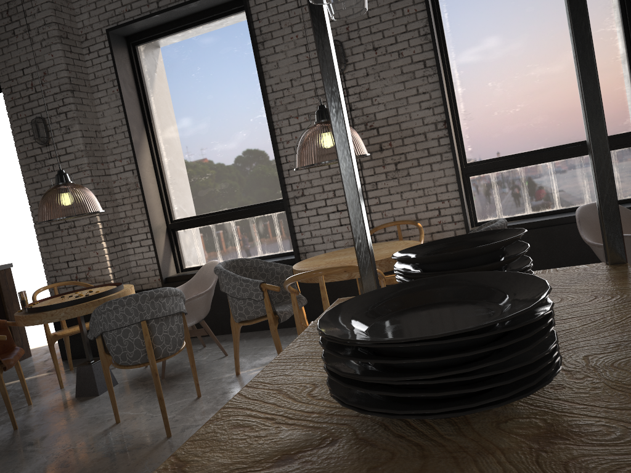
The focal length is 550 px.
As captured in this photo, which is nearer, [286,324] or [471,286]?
[471,286]

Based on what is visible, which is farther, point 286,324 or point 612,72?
point 286,324

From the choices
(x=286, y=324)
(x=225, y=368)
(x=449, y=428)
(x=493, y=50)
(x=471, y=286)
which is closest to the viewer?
(x=449, y=428)

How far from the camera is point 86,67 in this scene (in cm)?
587

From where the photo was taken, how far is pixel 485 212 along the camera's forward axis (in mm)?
5061

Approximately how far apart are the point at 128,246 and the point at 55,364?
153cm

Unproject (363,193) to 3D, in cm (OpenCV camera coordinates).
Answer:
(45, -30, 510)

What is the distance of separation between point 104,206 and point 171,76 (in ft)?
5.14

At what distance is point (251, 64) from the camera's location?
5594mm

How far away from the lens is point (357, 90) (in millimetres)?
4989

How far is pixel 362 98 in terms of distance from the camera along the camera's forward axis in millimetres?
4983

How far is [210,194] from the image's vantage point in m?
5.93

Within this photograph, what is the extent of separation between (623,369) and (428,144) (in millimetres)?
4299

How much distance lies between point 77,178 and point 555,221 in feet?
15.2

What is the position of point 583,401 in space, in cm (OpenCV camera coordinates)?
(31, 20, 63)

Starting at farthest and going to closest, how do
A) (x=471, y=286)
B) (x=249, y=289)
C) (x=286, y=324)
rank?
(x=286, y=324)
(x=249, y=289)
(x=471, y=286)

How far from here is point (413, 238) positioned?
5.00 m

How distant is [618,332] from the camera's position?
819 mm

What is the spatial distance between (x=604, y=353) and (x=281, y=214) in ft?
16.5

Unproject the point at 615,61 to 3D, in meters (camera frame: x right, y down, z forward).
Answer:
(2.52, -1.37, 4.58)

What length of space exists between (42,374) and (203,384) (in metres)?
2.33

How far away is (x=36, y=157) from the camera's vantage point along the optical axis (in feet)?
19.0

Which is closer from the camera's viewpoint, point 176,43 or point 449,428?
point 449,428
